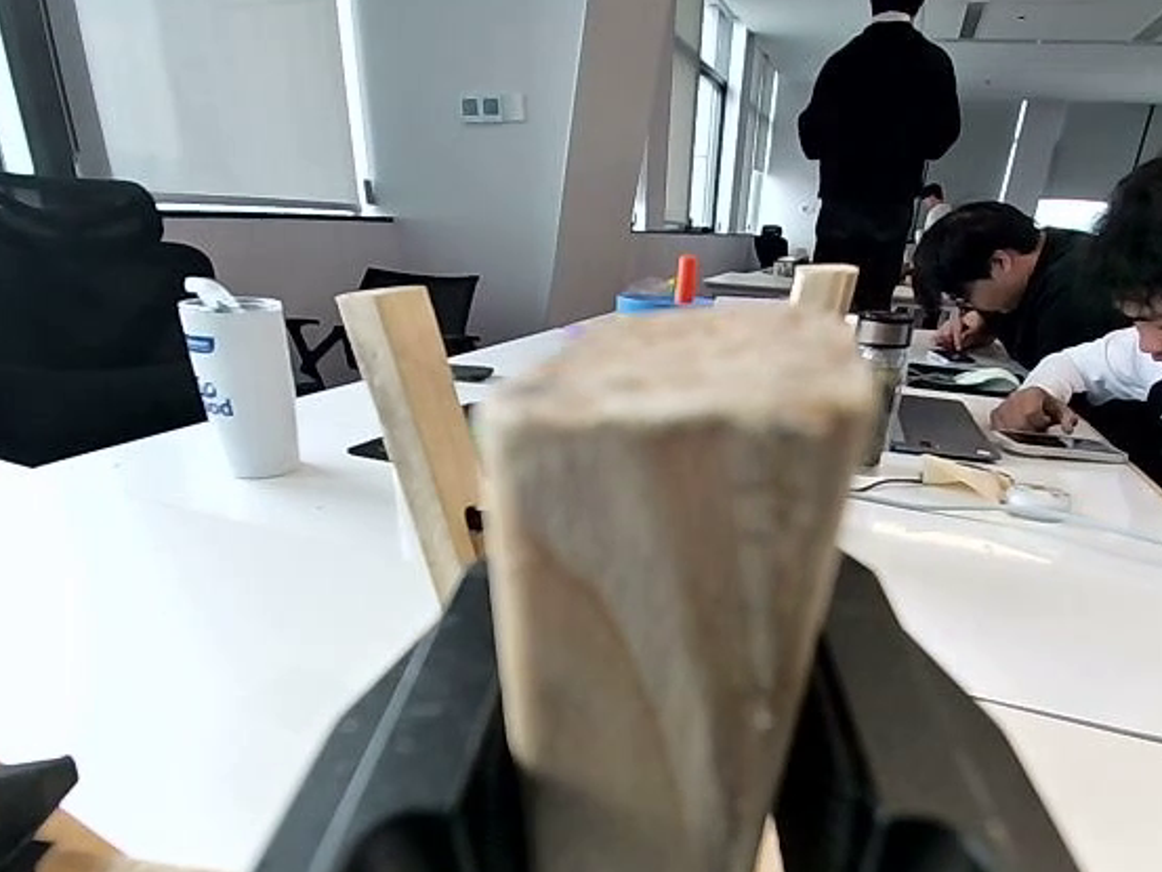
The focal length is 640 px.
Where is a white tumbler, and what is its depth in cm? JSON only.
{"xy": [238, 345], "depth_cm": 60.4}
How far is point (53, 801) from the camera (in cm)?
13.3
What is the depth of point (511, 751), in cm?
6.2
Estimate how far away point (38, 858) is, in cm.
11.9
